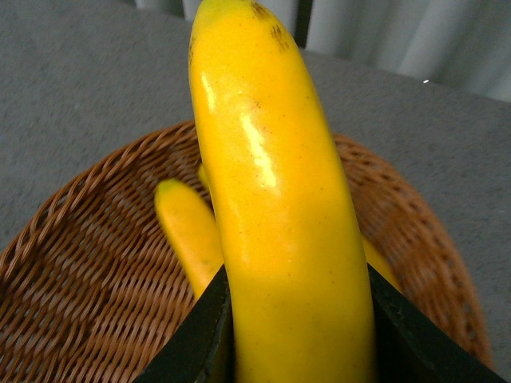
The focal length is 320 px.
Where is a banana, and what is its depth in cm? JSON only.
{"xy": [304, 318], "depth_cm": 6.7}
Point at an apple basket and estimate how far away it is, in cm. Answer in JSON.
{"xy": [97, 293], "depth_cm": 20.9}
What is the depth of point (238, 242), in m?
0.073
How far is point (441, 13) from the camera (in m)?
0.321
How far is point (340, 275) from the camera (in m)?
0.070
